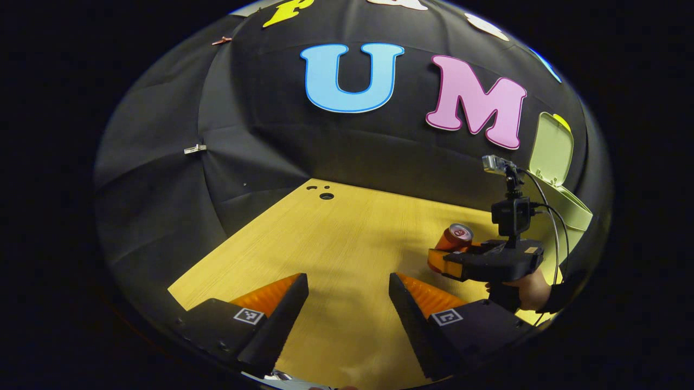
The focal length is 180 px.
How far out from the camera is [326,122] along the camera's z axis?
0.526 meters

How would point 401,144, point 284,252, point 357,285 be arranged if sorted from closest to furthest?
point 357,285 → point 284,252 → point 401,144

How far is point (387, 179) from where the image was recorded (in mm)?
624

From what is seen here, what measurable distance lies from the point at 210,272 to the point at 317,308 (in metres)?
0.258

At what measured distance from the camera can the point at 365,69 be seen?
1.245 ft

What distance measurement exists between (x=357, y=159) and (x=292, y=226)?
0.341 meters

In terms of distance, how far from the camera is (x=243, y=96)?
47.8 cm

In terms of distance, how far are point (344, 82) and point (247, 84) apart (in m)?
0.400

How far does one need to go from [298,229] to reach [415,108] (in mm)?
531

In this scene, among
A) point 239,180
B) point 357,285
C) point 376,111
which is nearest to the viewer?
point 357,285

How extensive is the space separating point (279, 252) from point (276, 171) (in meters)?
0.445

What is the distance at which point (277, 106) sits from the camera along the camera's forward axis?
0.509 meters

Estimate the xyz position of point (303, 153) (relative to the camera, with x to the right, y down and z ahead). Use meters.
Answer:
(-0.167, -0.207, 0.631)

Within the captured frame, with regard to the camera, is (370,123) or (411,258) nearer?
(411,258)

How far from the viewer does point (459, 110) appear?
0.379 meters

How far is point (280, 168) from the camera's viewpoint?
2.232ft

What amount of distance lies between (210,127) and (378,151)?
2.174ft

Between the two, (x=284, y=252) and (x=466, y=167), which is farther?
(x=466, y=167)

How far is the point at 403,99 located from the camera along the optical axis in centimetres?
41.9

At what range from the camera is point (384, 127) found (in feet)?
1.623

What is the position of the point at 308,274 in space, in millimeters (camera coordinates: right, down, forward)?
(-81, 174, 324)

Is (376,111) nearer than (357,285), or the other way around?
(357,285)

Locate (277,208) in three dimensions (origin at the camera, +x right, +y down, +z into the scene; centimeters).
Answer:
(-23.6, 3.0, 55.1)
